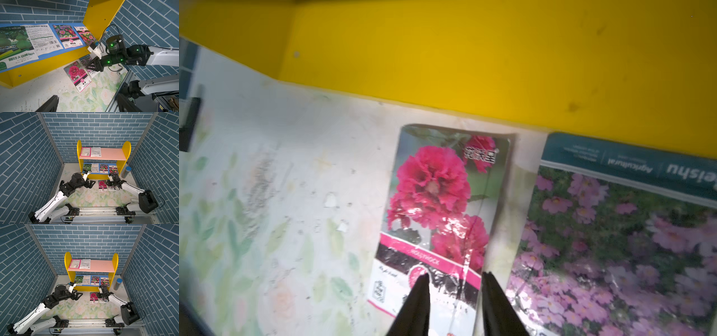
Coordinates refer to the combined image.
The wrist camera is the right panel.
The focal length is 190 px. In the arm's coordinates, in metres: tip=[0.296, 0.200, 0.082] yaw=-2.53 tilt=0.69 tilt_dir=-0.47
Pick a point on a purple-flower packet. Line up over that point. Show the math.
Purple-flower packet: at (615, 232)
Where the gripper would land: (480, 250)
Gap right in the picture ≈ 0.090 m
Gap up in the picture ≈ 0.019 m
Picture right, in the arm's axes = (cos(yaw), sin(yaw)) = (cos(-2.53), sin(-2.53)) = (-0.819, -0.574)
Picture up, in the arm's axes = (-sin(yaw), cos(yaw)) = (0.574, -0.819)
Move = gap right · picture right + gap up · picture up = 0.090 · (-0.819, -0.574) + 0.019 · (0.574, -0.819) = (-0.063, -0.067) m
Target = tip + move = (0.296, 0.200) + (-0.063, -0.067) = (0.233, 0.133) m
Length of the move = √((-0.063)² + (-0.067)²) = 0.092 m
Lined up to begin with (within 0.02 m)? 0.092 ≥ 0.02, so no
